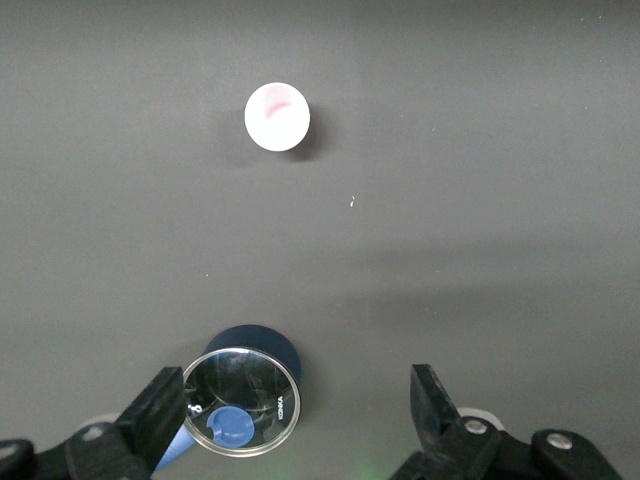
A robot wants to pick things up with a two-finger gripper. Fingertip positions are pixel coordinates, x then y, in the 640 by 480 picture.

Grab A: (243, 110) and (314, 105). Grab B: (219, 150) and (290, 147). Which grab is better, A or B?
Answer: A

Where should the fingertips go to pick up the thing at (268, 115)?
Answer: [[259, 149], [301, 89]]

